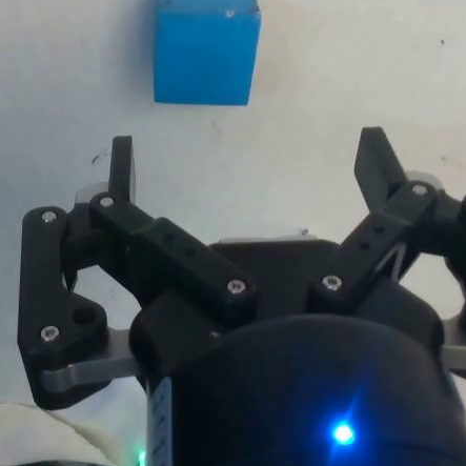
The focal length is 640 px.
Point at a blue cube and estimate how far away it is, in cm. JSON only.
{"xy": [207, 17], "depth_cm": 30.7}
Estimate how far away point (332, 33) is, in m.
0.366
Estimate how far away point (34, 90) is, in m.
0.386
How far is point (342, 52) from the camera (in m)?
0.373
